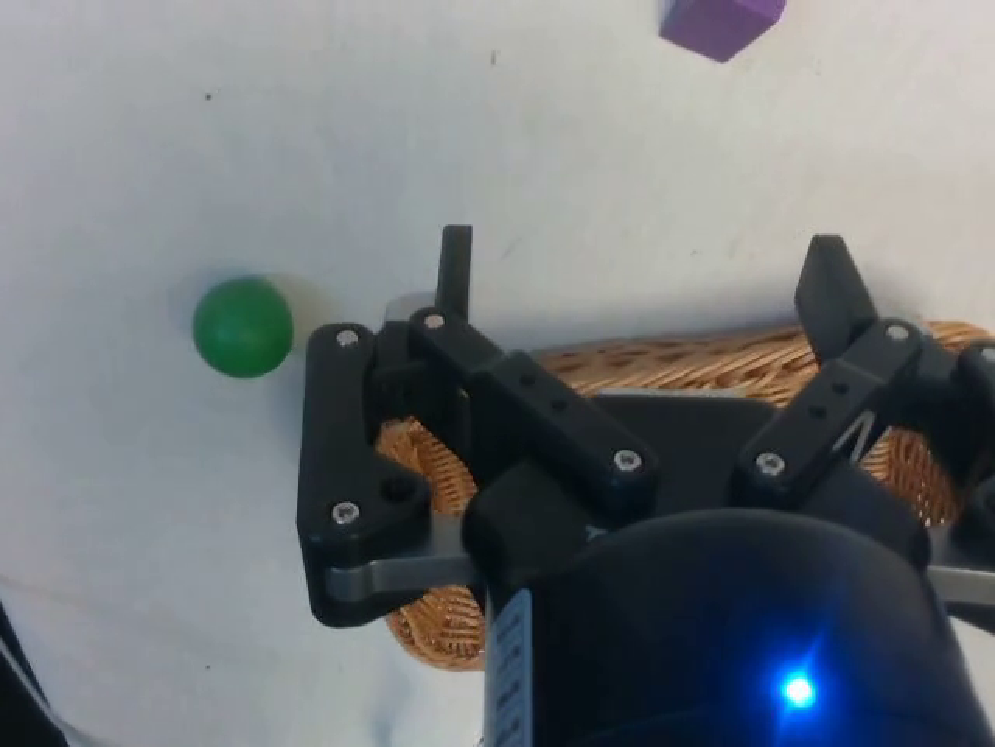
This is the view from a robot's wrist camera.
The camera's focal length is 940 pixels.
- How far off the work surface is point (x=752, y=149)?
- 0 millimetres
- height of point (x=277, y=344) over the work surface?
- 28 millimetres
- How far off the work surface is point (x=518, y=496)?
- 262 millimetres
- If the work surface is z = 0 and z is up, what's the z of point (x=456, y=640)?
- 55 millimetres
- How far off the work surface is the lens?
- 357 millimetres
